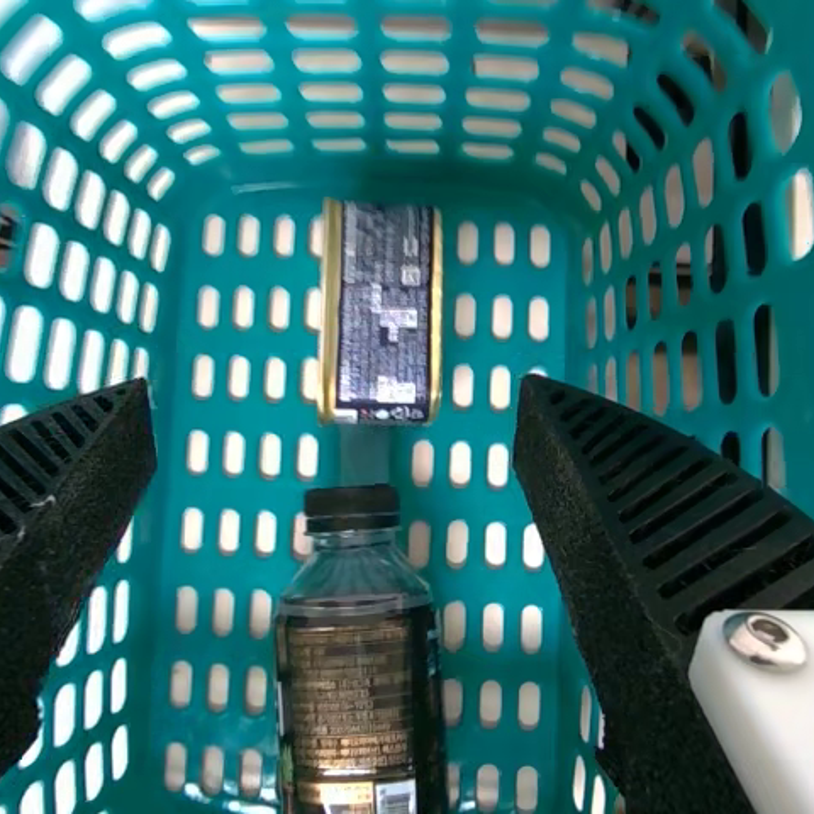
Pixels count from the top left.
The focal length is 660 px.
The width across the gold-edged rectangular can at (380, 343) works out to 4.8 cm.
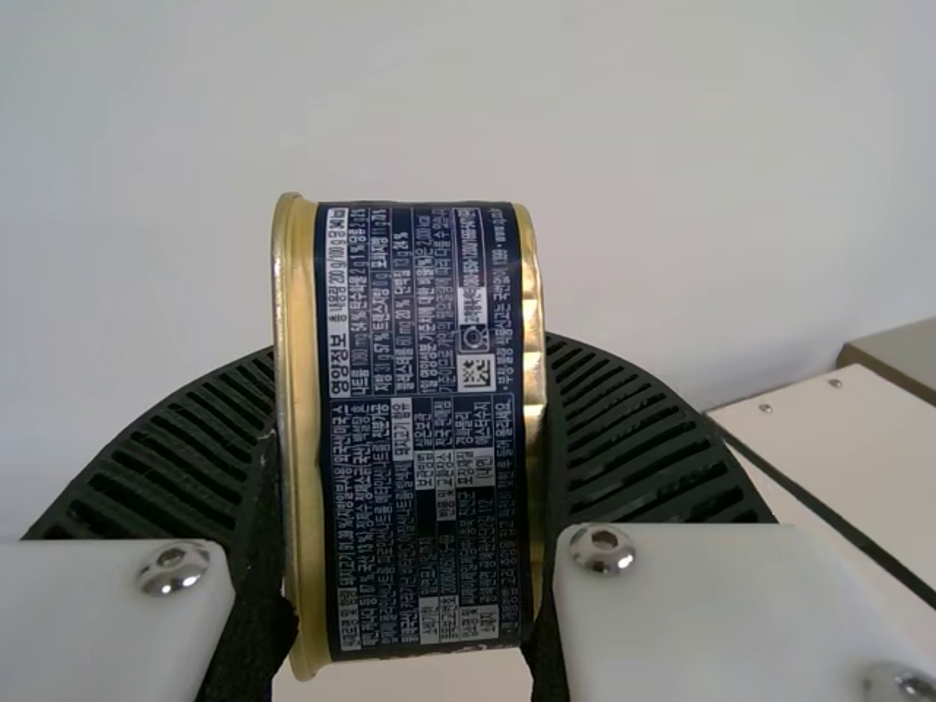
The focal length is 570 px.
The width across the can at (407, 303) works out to 4.5 cm.
